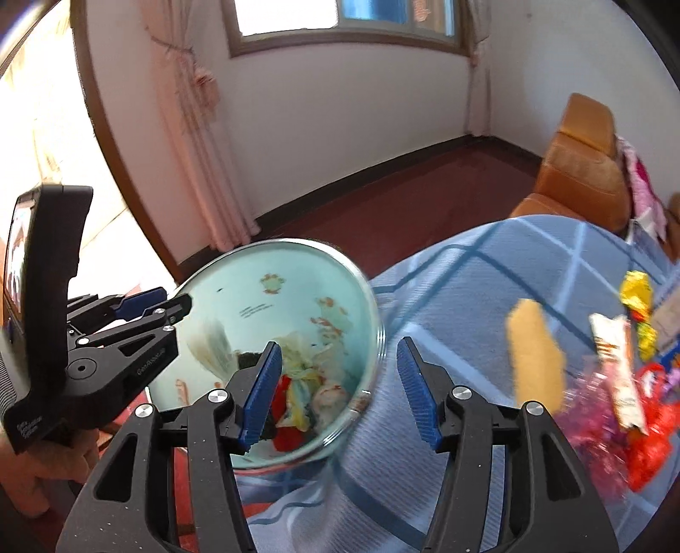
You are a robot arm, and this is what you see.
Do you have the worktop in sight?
yes
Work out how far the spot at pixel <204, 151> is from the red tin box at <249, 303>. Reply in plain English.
I can't answer that: there isn't a red tin box in the photo.
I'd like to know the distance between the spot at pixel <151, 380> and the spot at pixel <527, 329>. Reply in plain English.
Roughly 228 mm in a straight line.
